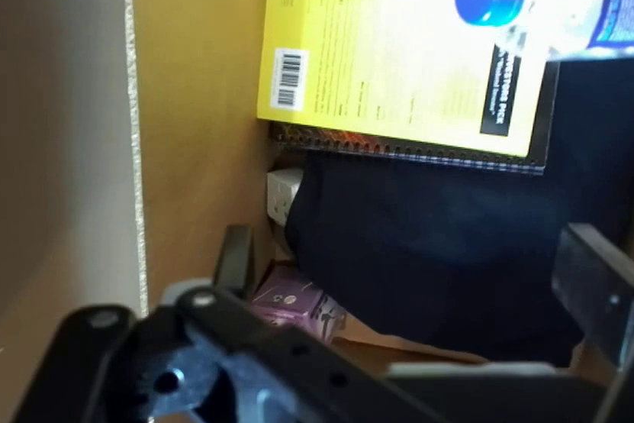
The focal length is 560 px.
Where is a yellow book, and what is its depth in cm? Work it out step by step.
Position in the image: (379, 67)
Endpoints: (266, 21), (545, 62)
Apparent size = √((545 - 266)² + (62 - 21)²) = 282 px
True size ≈ 20.6 cm
Depth = focal length · true size / apparent size = 560 · 20.6 / 282 = 40.9 cm
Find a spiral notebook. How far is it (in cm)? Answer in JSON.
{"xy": [297, 136], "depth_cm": 47.5}
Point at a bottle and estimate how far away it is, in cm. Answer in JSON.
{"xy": [623, 8], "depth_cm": 30.0}
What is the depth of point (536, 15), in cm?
29.6
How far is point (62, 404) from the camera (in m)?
0.086
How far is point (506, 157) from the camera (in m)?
0.422
